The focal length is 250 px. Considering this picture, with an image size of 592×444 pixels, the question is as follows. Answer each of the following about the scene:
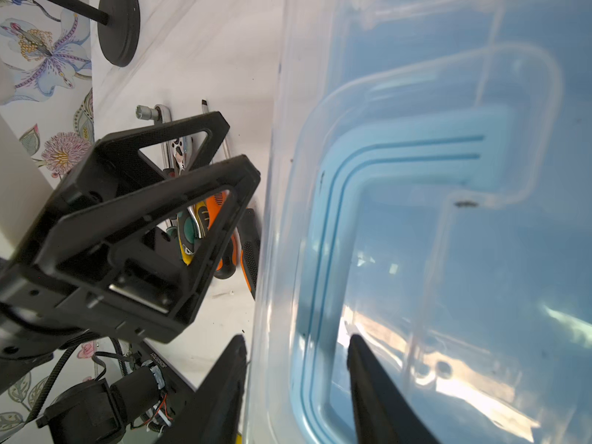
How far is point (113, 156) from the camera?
162 mm

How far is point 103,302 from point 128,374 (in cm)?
42.4

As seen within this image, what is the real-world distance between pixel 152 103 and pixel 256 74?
0.688 feet

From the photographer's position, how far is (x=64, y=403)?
0.332 metres

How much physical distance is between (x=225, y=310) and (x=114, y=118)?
0.383m

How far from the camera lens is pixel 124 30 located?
35.9cm

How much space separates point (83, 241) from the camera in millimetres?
90

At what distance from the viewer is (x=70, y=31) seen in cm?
47.2

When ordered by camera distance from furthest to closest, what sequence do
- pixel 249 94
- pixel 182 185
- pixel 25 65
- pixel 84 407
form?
pixel 25 65 > pixel 84 407 > pixel 249 94 > pixel 182 185

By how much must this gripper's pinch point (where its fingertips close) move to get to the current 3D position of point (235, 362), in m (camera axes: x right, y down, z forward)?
(-0.018, -0.005, -0.016)

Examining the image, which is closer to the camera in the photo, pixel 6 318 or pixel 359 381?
pixel 359 381

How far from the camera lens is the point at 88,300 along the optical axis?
10.2 centimetres

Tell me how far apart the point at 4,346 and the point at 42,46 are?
1.931 feet

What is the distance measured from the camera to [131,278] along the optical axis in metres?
0.106

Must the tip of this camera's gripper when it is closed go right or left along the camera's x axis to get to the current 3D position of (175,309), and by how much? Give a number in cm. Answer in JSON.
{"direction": "left", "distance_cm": 5.5}

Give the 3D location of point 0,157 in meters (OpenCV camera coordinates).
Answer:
(-0.134, -0.028, 0.111)

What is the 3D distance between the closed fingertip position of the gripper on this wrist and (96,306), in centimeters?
8.2

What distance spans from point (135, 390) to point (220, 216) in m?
0.437

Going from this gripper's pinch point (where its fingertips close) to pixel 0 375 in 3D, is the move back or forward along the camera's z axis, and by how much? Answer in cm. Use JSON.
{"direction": "forward", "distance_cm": 4.0}

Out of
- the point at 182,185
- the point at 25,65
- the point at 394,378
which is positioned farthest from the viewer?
the point at 25,65

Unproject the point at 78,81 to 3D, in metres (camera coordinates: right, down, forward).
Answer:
(-0.452, -0.274, 0.502)

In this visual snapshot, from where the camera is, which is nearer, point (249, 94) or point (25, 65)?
point (249, 94)

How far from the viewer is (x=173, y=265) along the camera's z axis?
0.123 metres

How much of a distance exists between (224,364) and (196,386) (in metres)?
0.391

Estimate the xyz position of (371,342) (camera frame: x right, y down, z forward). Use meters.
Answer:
(0.062, 0.092, 0.210)

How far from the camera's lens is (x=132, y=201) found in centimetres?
9.9

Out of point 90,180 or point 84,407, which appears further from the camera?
point 84,407
